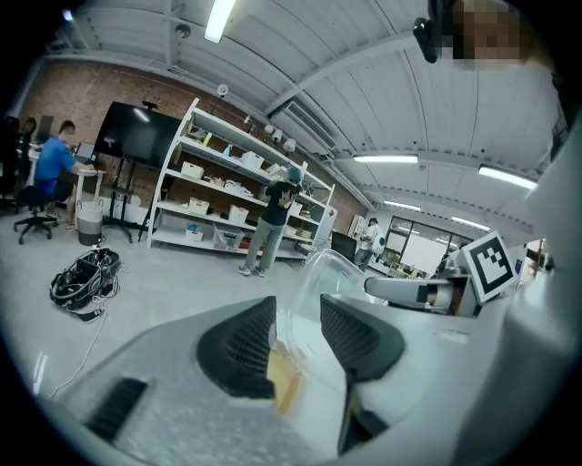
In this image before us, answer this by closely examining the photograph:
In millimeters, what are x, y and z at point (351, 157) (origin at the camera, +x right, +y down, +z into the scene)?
(1356, -1703, 2961)

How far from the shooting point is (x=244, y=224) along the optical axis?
211.4 centimetres

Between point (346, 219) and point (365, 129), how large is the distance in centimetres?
343.3

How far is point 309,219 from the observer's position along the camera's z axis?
2974 mm

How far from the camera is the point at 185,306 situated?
2.999 feet

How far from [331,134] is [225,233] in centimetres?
284.0

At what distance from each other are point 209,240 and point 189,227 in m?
0.43

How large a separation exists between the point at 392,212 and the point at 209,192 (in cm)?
672.5

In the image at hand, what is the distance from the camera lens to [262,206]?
2.82 metres

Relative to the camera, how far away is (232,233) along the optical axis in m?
1.88

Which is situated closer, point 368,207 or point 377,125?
point 377,125

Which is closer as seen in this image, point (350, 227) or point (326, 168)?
point (326, 168)

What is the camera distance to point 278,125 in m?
2.37

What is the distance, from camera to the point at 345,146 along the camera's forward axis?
2.87 metres

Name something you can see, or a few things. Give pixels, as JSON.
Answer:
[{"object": "dark screen", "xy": [138, 133]}, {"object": "container", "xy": [320, 277]}]

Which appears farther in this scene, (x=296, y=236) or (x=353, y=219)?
(x=353, y=219)

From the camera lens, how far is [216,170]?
210.7 centimetres

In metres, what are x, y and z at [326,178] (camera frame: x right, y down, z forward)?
(0.906, -1.458, 3.836)
